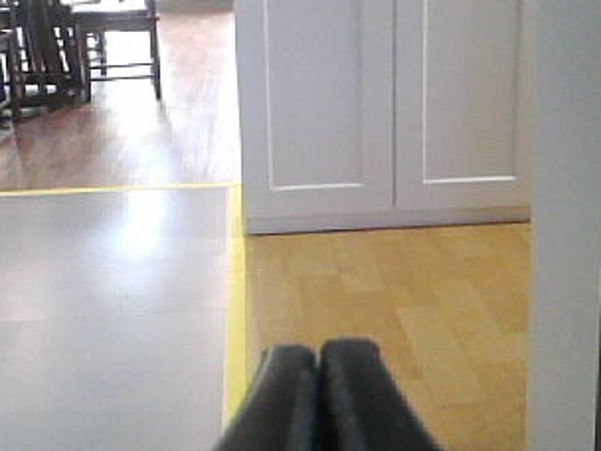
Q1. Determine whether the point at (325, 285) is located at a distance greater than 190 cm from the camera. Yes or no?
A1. yes

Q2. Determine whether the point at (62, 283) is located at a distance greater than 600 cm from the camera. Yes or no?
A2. no

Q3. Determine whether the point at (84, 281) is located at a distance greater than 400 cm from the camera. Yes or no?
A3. no

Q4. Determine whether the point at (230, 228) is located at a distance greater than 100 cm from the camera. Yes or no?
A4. yes

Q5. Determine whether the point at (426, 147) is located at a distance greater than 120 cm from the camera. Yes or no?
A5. yes

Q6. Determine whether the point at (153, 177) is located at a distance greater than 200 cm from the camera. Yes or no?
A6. yes

